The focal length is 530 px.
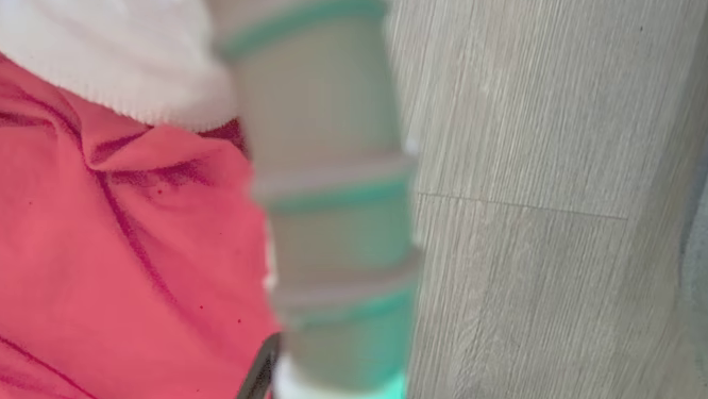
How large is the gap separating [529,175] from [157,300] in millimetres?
288

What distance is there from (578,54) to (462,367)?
235 millimetres

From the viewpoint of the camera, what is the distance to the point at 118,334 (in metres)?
0.164

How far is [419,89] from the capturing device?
37.1 cm

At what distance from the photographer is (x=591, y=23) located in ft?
1.187

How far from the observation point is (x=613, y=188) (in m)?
0.372

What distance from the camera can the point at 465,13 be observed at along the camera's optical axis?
0.367 meters

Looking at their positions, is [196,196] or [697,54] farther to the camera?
[697,54]

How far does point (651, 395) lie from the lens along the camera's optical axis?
0.391 metres

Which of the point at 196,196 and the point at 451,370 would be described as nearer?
the point at 196,196

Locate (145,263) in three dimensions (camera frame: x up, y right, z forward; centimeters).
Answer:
(-2.1, -6.8, 16.5)

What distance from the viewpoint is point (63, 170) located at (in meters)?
0.161

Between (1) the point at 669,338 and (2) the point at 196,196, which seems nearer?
(2) the point at 196,196

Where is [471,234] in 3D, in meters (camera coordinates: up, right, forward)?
(-0.026, 0.085, 0.387)

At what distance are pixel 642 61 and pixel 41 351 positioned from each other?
0.376m

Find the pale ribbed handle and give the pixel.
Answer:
(325, 198)

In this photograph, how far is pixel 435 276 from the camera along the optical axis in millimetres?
394

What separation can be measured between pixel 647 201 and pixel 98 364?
353 mm
